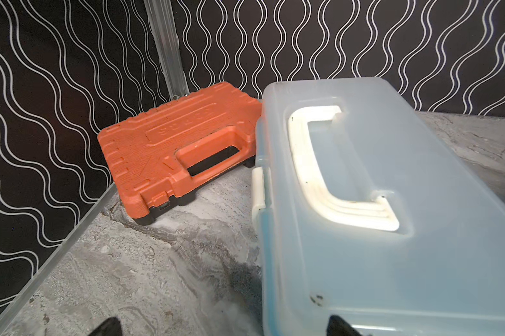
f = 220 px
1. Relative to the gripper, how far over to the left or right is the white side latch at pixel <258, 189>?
28 millimetres to the right, roughly.
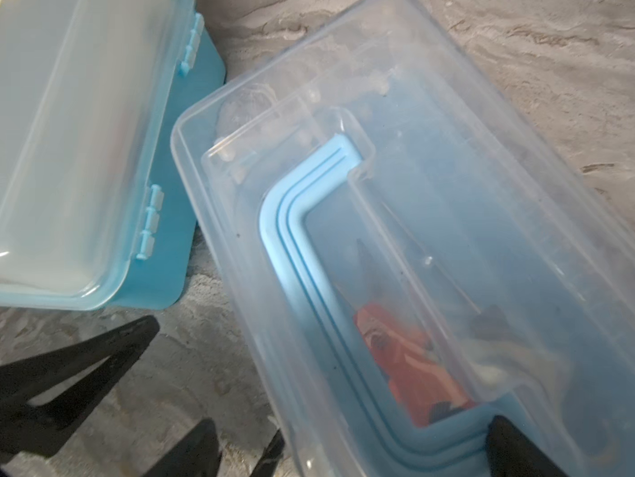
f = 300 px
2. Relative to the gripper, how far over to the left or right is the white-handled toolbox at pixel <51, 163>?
176 millimetres to the left, roughly.
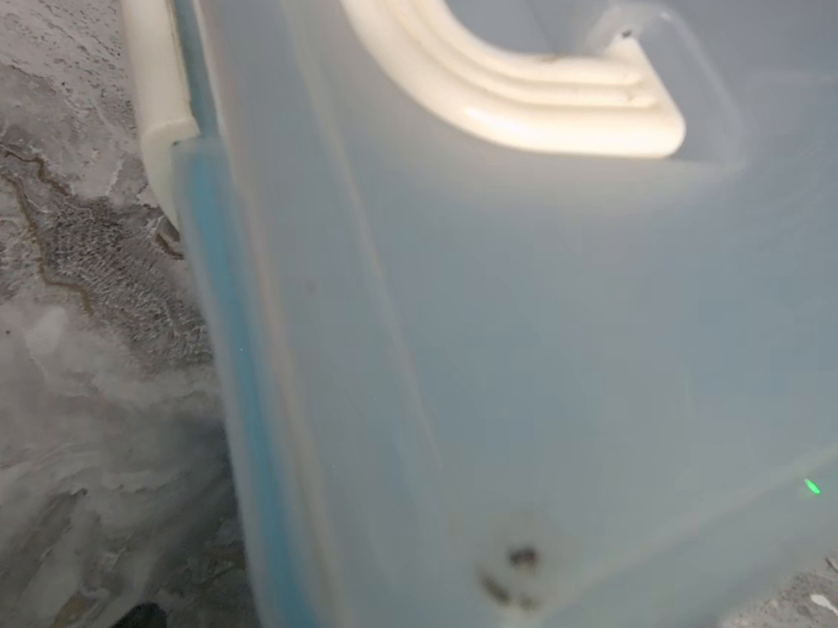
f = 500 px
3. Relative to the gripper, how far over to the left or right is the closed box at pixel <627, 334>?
39 millimetres to the right, roughly.
